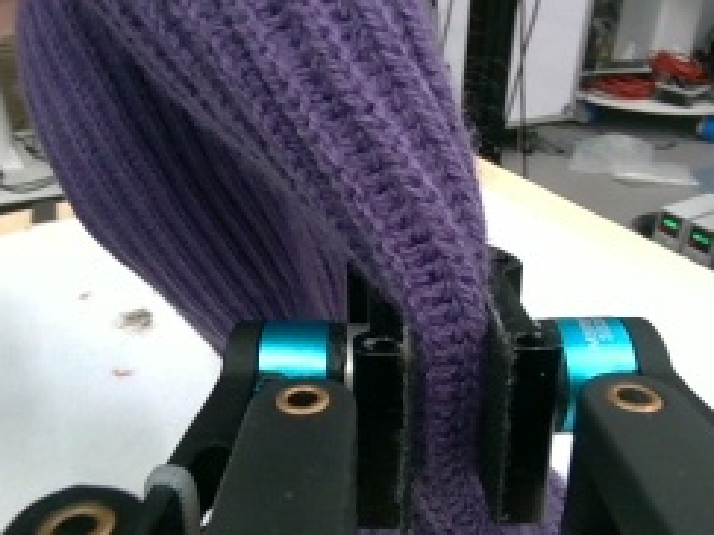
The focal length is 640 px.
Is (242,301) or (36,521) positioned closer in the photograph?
(36,521)

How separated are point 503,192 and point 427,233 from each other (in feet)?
1.788

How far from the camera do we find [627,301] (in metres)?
0.440

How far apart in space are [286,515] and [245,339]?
3.6cm

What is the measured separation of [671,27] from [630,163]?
87.6 centimetres

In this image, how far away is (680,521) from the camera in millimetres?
53

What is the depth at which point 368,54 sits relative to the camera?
0.080 meters

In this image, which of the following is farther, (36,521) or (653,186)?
(653,186)

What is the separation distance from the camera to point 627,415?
6.8 cm

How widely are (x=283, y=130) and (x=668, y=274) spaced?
463 millimetres

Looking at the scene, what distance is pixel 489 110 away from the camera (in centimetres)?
149.3

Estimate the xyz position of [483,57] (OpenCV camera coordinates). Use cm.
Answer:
(28.4, -47.1, 143.2)

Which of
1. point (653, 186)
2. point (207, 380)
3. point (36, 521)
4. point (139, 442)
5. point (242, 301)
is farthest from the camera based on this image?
point (653, 186)

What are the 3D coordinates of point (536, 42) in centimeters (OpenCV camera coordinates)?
(67.3, -84.4, 239.3)

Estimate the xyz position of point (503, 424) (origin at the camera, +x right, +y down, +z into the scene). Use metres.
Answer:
(0.019, 0.021, 0.083)

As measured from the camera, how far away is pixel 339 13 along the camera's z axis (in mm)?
78

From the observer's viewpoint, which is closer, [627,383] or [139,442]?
[627,383]

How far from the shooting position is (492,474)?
8.9 cm

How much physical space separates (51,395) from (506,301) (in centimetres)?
34.1

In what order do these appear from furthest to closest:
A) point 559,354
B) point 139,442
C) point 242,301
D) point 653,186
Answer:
point 653,186
point 139,442
point 242,301
point 559,354

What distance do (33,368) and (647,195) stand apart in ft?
7.212

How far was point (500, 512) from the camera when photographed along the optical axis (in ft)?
0.291

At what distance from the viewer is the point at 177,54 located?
0.253 feet
